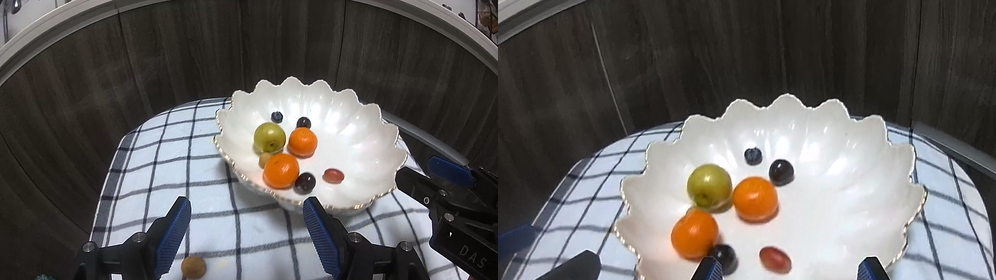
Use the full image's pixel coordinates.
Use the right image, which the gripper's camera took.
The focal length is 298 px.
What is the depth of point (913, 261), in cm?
24.8
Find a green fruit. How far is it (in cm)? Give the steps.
Position in the image: (708, 184)
Opposite edges: (686, 188), (732, 188)
Apparent span = 732 − 686 = 46 px
True span ≈ 4.7 cm
Depth = focal length × true span / apparent span = 298 × 4.7 / 46 = 30.4 cm
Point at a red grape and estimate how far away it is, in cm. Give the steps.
Position in the image: (775, 259)
Opposite edges: (759, 254), (791, 265)
Apparent span = √((791 − 759)² + (265 − 254)²) = 34 px
True span ≈ 2.9 cm
Depth = focal length × true span / apparent span = 298 × 2.9 / 34 = 25.4 cm
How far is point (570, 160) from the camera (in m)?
0.505
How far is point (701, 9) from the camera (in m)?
0.545
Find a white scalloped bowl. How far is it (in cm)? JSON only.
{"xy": [847, 184], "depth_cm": 32.4}
